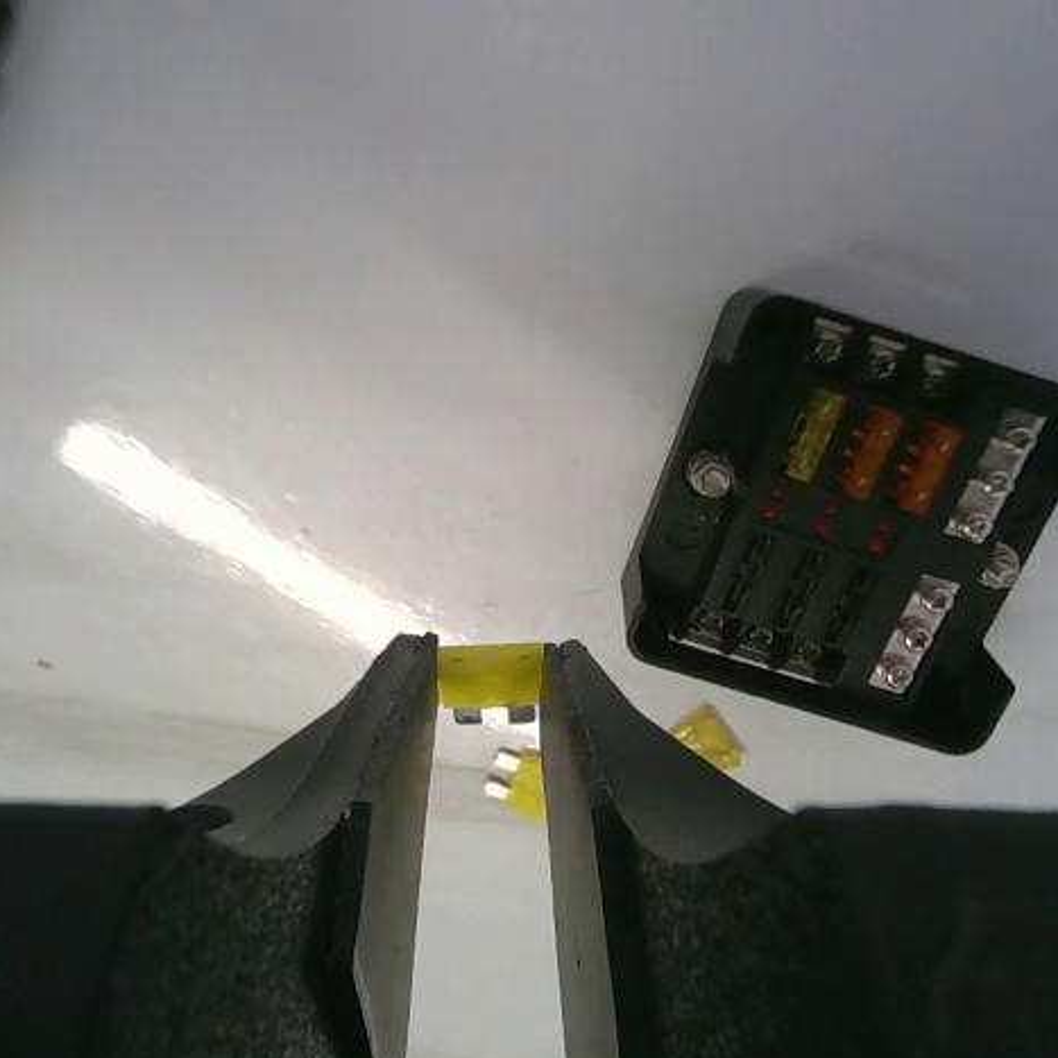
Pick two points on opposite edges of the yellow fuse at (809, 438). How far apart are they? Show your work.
Physical size ≈ 1.9 cm
Opposite edges: (793, 476), (831, 391)
Size in the image = √((831 - 793)² + (476 - 391)²) = 93 px
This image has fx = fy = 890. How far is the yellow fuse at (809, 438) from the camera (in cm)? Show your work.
Depth = focal length × physical size / size in the image = 890 × 1.9 / 93 = 18.2 cm
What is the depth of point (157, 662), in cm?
25.1
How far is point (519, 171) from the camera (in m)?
0.199
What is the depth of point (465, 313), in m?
0.211
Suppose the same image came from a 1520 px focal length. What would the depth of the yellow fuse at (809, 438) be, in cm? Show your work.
Depth = focal length × physical size / size in the image = 1520 × 1.9 / 93 = 31.1 cm
